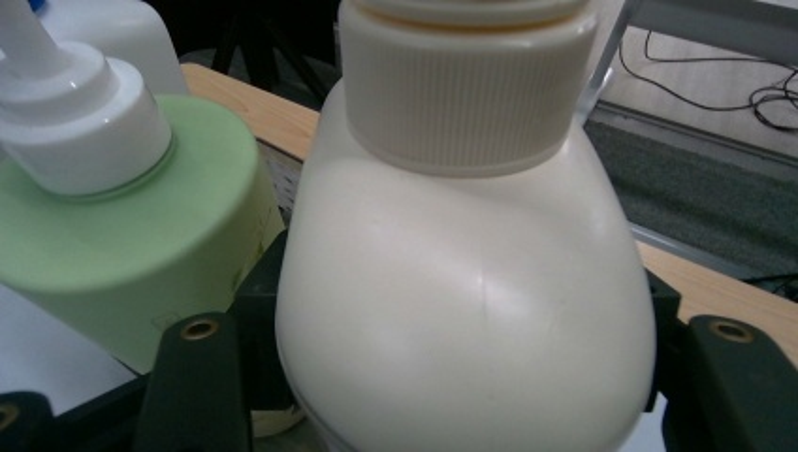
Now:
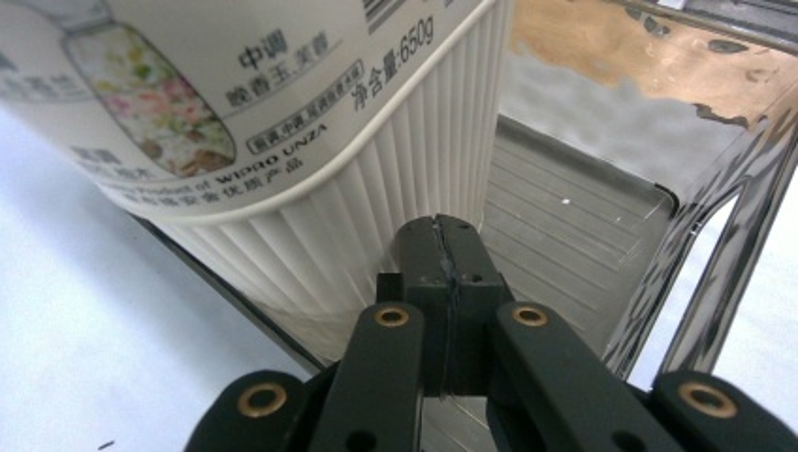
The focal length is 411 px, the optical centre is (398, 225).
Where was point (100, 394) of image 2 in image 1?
out of view
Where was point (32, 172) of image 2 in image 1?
[63, 346]
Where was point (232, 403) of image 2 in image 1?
on the gripper
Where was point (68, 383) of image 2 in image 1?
out of view
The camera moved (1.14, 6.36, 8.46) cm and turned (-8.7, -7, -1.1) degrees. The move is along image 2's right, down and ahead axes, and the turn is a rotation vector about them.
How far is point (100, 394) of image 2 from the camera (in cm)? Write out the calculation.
Same point in image 1: out of view, so can't triangulate
Depth by eye ≈ 16.5 cm
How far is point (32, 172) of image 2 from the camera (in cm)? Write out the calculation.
Same point in image 1: (63, 346)
Lens distortion: small
With the camera's turn undone = (63, 346) rotated by (8.7, 7, 1.1) degrees = (146, 268)
Disparity in x = 146 - 32 = 114 px
Pixels from centre = 146 - 398 = -252 px
Depth = (focal length · move right - pixels from centre · move ahead) / disparity = (411 · 1.14 - (-252) · 8.46) / 114 = (468.54 - (-2131.92)) / 114 = 2600.46 / 114 = 22.8 cm
